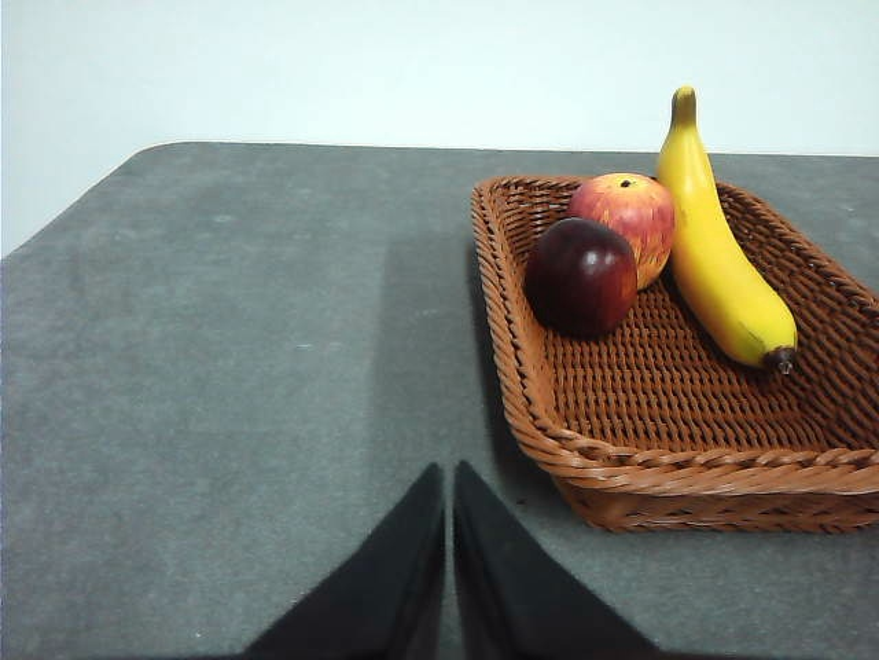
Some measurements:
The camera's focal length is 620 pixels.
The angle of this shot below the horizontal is 33°.
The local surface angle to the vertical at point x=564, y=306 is 9°.
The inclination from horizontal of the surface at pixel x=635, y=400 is 0°.
